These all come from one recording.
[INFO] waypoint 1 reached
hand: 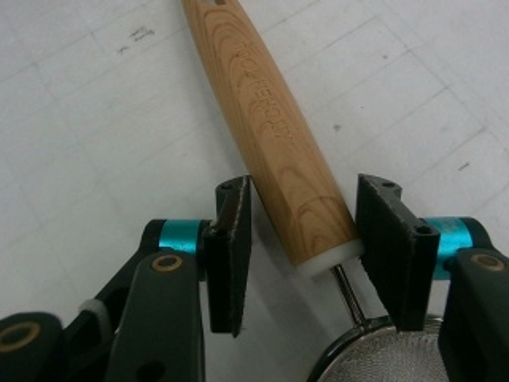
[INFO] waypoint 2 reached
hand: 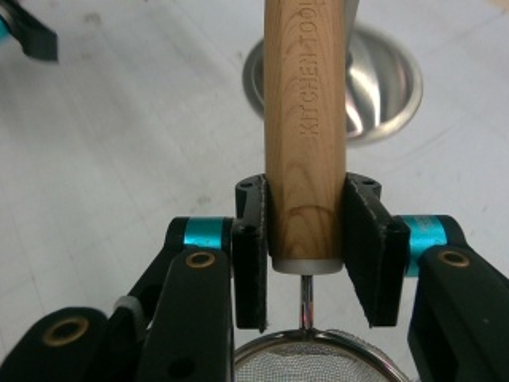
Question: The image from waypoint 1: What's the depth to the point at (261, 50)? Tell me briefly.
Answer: It's 11.2 cm away.

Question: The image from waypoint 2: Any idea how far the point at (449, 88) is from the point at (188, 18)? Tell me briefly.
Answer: Best guess: 24.6 cm.

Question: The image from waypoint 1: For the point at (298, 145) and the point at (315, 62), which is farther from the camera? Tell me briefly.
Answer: That's the point at (315, 62).

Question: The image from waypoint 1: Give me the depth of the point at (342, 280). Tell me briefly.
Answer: 10.5 cm, roughly.

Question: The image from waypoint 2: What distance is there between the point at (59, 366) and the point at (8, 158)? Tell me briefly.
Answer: Estimated: 26.9 cm.

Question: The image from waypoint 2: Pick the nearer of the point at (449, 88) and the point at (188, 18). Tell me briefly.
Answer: The point at (449, 88), by the look of it.

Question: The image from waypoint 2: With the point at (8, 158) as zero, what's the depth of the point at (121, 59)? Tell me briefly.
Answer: Approximately 4.8 cm.

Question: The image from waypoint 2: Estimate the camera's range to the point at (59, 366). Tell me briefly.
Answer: It's 4.8 cm away.

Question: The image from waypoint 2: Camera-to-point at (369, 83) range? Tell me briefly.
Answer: Looks like 27.2 cm.

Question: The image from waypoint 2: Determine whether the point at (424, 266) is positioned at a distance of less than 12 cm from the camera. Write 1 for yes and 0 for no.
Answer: 1

